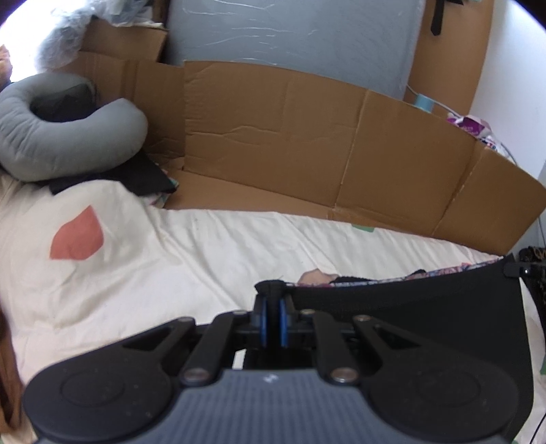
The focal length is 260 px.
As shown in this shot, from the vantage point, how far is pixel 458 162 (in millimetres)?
322

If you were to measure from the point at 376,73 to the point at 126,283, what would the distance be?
470 millimetres

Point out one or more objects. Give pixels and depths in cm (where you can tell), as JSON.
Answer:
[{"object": "cream bedsheet", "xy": [171, 266], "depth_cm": 26.7}, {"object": "wide ribbed black waistband", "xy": [410, 301]}, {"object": "flattened cardboard wall", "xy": [307, 143], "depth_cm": 39.0}, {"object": "grey U-shaped pillow", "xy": [61, 137]}]

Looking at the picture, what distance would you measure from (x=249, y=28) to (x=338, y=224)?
0.36 meters

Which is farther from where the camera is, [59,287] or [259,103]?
[259,103]

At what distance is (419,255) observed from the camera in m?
0.36

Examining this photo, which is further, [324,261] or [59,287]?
[324,261]

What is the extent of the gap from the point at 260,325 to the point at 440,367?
2.88 inches

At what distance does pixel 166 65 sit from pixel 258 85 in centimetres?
16.9

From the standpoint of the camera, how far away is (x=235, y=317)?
4.07 inches

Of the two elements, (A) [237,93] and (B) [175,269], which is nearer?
(B) [175,269]

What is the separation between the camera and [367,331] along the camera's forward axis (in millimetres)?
84

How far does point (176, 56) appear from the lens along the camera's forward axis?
13.55 inches

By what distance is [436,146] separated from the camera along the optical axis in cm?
32.3

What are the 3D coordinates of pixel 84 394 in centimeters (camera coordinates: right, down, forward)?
(-4.5, 3.7, 4.0)

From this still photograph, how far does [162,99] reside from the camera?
374mm

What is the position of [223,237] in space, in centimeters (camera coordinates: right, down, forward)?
(-6.0, -0.5, 31.5)

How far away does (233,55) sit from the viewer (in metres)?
0.34
